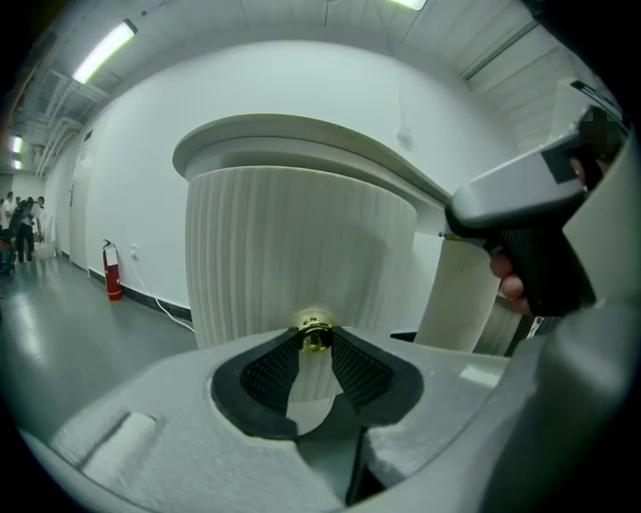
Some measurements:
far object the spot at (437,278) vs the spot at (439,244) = The spot at (439,244)
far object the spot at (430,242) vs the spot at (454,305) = The spot at (430,242)
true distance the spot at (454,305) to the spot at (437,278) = 14.0cm
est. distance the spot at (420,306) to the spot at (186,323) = 153.6cm
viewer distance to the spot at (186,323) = 73.4cm
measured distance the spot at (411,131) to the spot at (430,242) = 70.4cm
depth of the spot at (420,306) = 88.0cm
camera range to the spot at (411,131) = 68.7cm
